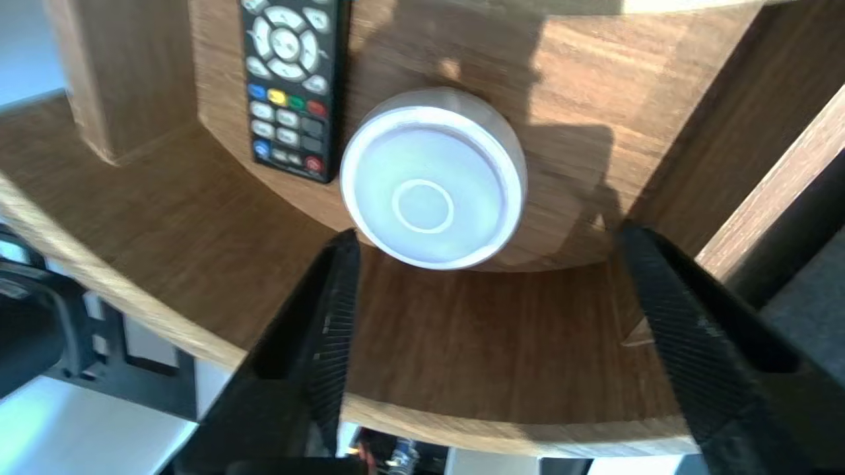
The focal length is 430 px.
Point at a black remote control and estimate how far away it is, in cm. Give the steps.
Location: (288, 86)
Edges: (247, 91), (341, 91)
Apparent size = 341 − 247 = 94 px
Real size ≈ 5.1 cm
Distance from the camera = focal length × real size ÷ apparent size = 430 × 5.1 ÷ 94 = 23.3 cm
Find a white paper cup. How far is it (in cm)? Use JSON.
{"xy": [433, 190], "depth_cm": 17.9}
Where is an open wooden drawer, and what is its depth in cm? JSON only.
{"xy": [463, 369], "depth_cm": 21.3}
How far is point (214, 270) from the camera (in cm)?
22.1
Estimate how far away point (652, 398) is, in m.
0.169
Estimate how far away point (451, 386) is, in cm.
20.5
